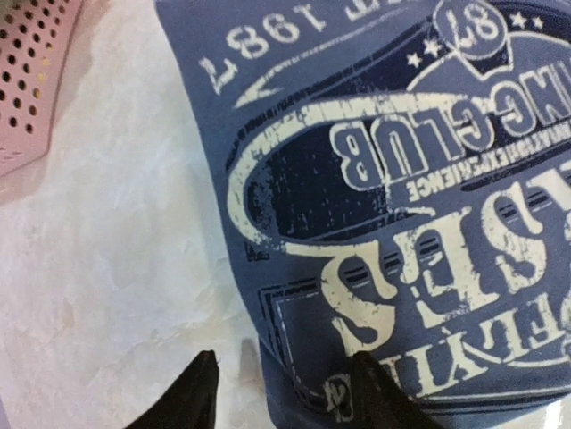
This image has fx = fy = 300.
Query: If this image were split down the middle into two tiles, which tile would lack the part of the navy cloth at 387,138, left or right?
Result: left
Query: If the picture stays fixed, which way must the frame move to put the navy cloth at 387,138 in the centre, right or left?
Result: right
